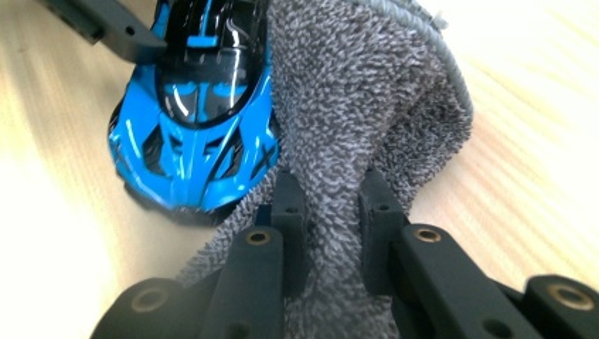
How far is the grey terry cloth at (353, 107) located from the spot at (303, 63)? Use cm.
1.7cm

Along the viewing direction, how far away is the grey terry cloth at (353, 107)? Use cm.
7.6cm

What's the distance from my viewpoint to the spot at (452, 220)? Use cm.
12.3cm

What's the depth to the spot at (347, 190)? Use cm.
7.8cm

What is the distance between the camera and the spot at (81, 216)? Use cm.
12.7cm

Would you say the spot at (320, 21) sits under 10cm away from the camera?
Yep

